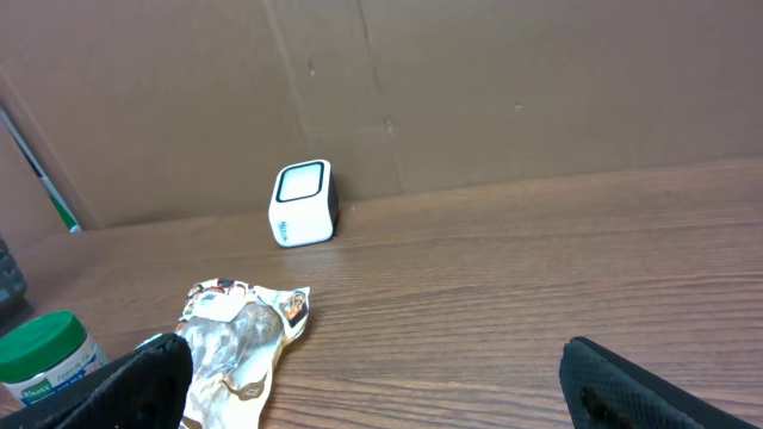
(1) I want to touch the green-lidded jar at pixel x=51, y=355. How should I move, in my own frame? (Unit: inches) No need to be exact.
Solution: 11 left, 7 down, 7 forward
